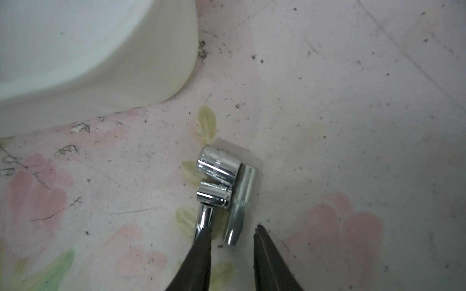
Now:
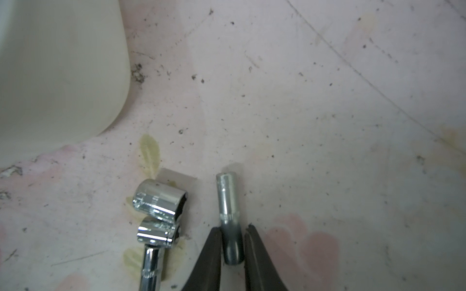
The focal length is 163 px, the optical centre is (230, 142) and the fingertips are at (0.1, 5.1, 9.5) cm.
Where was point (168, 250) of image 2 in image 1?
[218, 212]
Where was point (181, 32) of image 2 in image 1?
[245, 14]
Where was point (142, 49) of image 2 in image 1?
[206, 27]
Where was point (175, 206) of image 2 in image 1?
[236, 170]
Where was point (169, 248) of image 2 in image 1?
[222, 209]
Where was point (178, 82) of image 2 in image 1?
[239, 60]
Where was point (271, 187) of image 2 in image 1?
[320, 165]
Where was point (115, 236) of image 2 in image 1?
[169, 195]
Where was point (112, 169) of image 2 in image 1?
[170, 135]
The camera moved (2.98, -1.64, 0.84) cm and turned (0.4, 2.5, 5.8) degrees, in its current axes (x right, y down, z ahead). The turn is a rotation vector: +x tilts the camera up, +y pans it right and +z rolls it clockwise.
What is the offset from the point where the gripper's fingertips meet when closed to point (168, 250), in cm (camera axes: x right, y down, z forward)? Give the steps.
Match in image 1: (218, 212)
Lens distortion: small
Corrected for the turn = (218, 212) rotated by (-0.4, -2.5, -5.8) degrees = (218, 215)
Parallax in x = 218 - 168 = 50 px
Pixels from centre = 218 - 230 = -12 px
Depth = (focal length · move right - pixels from centre · move ahead) / parallax = (163 · 2.98 - (-12) · 0.84) / 50 = (485.74 - (-10.08)) / 50 = 495.82 / 50 = 9.9 cm
Right of the camera ≈ -3.8 cm
Down from the camera ≈ 6.1 cm
From the fingertips = (right, down, depth) - fingertips = (-3.8, 6.1, 9.9) - (0.1, 5.1, 9.5) = (-3.9, 1.0, 0.4) cm
Would closing now pinch that exact spot? maybe
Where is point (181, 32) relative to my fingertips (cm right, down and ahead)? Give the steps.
Match in image 1: (245, 14)
Lens distortion: small
Corrected for the turn = (245, 14) rotated by (-0.4, -2.5, -5.8) degrees = (225, 16)
Parallax in x = 225 - 181 = 44 px
Pixels from centre = 225 - 230 = -5 px
Depth = (focal length · move right - pixels from centre · move ahead) / parallax = (163 · 2.98 - (-5) · 0.84) / 44 = (485.74 - (-4.2)) / 44 = 489.94 / 44 = 11.1 cm
Right of the camera ≈ -3.3 cm
Down from the camera ≈ -7.0 cm
From the fingertips = (right, down, depth) - fingertips = (-3.3, -7.0, 11.1) - (0.1, 5.1, 9.5) = (-3.4, -12.1, 1.6) cm
Would closing now pinch that exact spot? no
